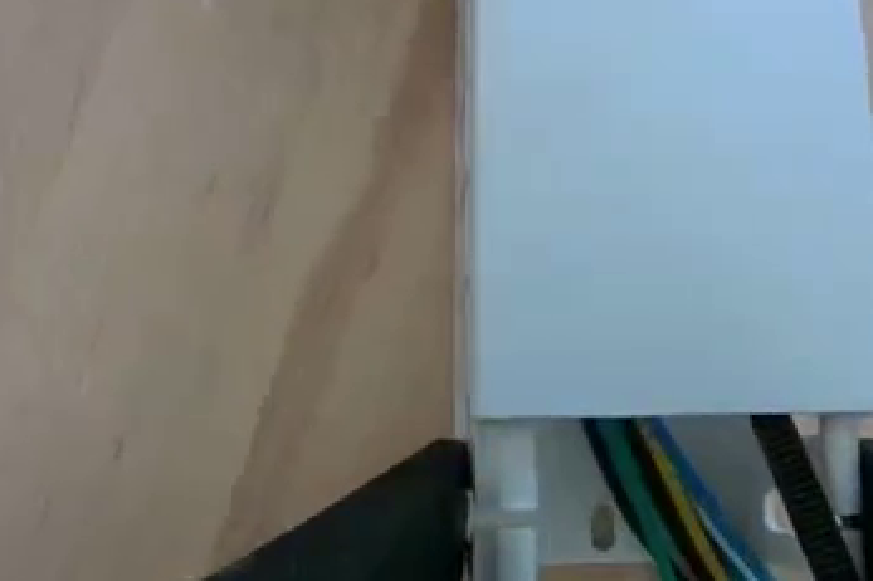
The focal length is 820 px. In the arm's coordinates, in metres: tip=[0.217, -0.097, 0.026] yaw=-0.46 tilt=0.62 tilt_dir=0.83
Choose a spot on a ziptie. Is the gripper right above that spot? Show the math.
Ziptie: pixel (803, 511)
Spot straight below the gripper: (621, 478)
Offset right in the picture ≈ 0.015 m
Offset up in the picture ≈ -0.005 m
Picture right, in the arm's axes = (cos(yaw), sin(yaw)) = (cos(-0.46), sin(-0.46)) = (0.896, -0.444)
Picture up, in the arm's axes = (-sin(yaw), cos(yaw)) = (0.444, 0.896)
Move = offset right × picture right + offset up × picture up = 0.015 × (0.896, -0.444) + (-0.005) × (0.444, 0.896) = (0.011, -0.011) m
New position = tip + move = (0.217, -0.097) + (0.011, -0.011) = (0.228, -0.108) m
Distance to move = √(0.011² + (-0.011)²) = 0.016 m
Lined up (within 0.02 m)? 0.016 < 0.02, so yes
